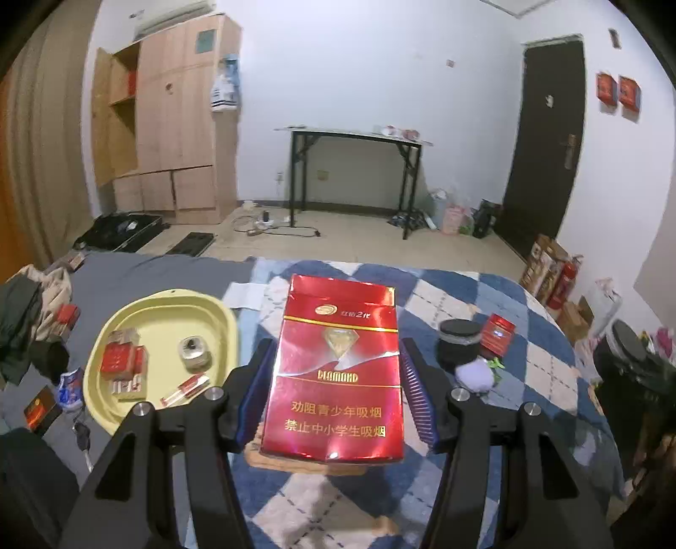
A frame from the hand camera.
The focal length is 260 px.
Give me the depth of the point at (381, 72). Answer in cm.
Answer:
The depth is 150.4 cm.
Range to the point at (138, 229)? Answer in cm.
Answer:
141.9 cm.
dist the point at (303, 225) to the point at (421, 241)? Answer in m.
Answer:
Straight line: 0.888 m.
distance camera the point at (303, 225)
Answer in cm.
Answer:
189.0 cm or so.
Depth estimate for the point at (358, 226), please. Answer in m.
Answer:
1.959 m.
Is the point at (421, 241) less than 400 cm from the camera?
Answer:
yes
